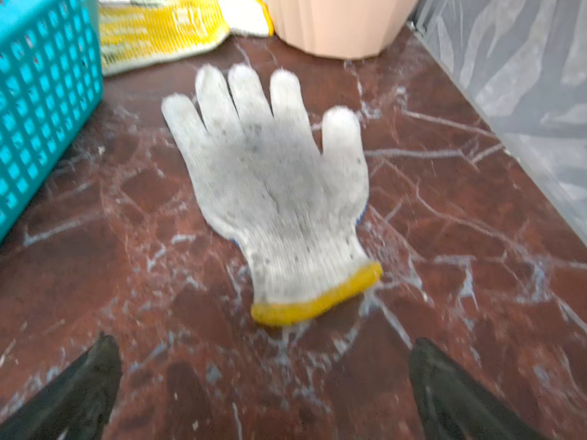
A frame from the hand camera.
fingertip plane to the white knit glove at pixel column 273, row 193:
11.4 cm
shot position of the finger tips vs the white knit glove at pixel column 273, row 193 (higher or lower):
lower
